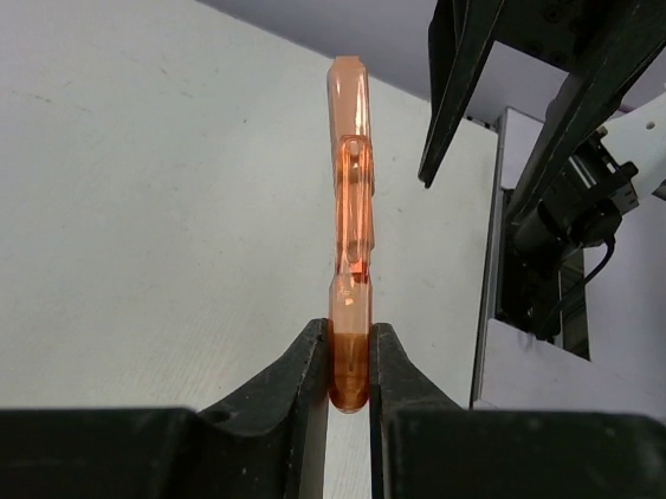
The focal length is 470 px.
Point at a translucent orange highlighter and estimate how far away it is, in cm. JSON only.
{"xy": [350, 291], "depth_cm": 13.5}
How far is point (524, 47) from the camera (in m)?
0.178
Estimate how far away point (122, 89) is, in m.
0.478
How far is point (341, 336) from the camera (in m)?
0.132
